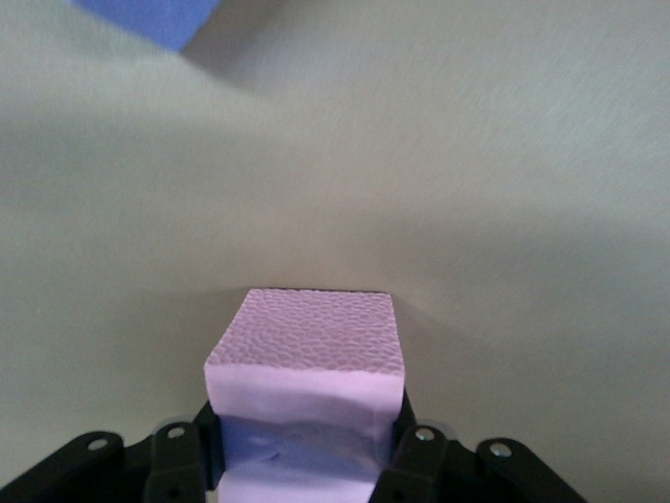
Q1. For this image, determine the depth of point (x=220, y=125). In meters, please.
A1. The camera is 0.157 m from point (x=220, y=125).

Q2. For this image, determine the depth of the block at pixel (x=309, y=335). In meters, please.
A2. The camera is 0.134 m from the block at pixel (x=309, y=335).

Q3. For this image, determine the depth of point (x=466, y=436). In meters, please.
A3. The camera is 0.192 m from point (x=466, y=436).

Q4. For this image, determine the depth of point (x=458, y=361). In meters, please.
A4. The camera is 0.181 m from point (x=458, y=361).

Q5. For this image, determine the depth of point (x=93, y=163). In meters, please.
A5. The camera is 0.163 m from point (x=93, y=163).

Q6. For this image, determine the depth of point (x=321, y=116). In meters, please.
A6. The camera is 0.154 m from point (x=321, y=116).

